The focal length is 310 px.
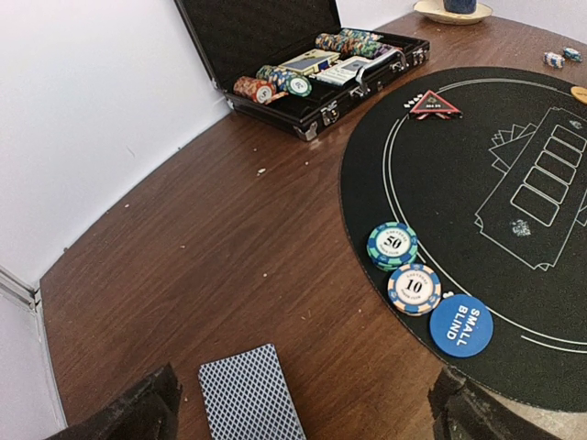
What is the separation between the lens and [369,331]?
218 mm

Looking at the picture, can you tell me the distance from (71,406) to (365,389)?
300 mm

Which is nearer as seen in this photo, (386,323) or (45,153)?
(386,323)

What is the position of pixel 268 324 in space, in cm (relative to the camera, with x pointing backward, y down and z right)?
(-24.2, 7.8, -2.7)

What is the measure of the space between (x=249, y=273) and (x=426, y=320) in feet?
0.514

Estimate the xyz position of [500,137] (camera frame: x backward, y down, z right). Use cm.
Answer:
(-29.5, -10.5, 23.0)

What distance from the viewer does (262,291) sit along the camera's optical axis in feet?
0.859

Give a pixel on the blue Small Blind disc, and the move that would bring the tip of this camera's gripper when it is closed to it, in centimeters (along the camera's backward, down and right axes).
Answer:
[460, 325], offset (-10.1, 1.6, 11.3)

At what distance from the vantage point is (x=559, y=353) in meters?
0.158

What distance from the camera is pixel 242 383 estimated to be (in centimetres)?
19.7

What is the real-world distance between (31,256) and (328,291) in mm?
477

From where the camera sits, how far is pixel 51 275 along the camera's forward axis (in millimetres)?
365

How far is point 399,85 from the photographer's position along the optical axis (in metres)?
0.405

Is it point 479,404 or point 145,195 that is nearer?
point 479,404

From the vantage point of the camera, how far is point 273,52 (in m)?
0.485

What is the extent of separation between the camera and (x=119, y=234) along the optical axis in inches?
14.49

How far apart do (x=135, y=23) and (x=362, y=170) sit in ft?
1.258
